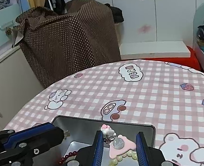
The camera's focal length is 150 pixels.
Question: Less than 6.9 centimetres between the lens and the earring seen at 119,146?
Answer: No

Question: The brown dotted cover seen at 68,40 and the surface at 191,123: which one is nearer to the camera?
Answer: It's the surface at 191,123.

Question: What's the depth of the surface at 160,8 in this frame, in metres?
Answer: Its depth is about 1.238 metres.

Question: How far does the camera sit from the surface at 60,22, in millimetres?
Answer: Somewhere near 777 millimetres.

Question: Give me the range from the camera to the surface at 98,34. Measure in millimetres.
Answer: I'd estimate 926 millimetres.

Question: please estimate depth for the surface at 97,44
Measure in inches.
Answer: Maybe 36.8 inches.

